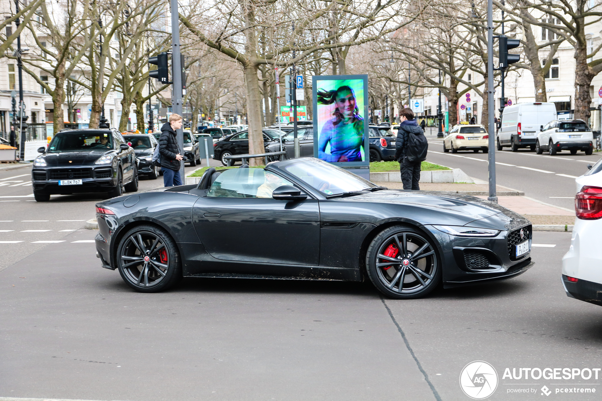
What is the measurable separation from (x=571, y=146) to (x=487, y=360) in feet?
95.5

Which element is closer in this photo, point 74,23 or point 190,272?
point 190,272

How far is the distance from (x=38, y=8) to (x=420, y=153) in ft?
108

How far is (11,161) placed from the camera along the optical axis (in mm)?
35469

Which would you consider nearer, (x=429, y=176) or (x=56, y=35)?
(x=429, y=176)

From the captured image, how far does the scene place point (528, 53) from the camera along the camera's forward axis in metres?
42.9

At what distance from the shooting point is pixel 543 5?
2250 inches

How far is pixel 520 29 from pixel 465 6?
91.3 feet

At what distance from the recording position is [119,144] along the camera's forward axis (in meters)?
17.8

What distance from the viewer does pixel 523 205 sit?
1362 centimetres

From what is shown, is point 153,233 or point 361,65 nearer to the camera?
point 153,233

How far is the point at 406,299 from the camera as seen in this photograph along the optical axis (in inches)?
244

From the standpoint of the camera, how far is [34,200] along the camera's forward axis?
17234 mm

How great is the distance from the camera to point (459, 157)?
33844 millimetres

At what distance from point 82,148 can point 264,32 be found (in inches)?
328

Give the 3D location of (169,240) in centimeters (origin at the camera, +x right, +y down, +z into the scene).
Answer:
(-127, 39, 677)

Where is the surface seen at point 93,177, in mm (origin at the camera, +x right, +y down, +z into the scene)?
(-4740, -515, 16109)

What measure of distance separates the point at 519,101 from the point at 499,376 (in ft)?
252

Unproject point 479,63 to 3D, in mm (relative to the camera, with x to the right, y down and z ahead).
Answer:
(16741, -12881, 66125)

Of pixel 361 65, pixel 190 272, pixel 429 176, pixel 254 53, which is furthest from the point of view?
pixel 361 65

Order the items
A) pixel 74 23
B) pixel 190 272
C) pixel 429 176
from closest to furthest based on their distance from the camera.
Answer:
pixel 190 272, pixel 429 176, pixel 74 23

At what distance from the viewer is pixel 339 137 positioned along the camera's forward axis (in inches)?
675

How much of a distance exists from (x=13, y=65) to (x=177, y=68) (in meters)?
58.6
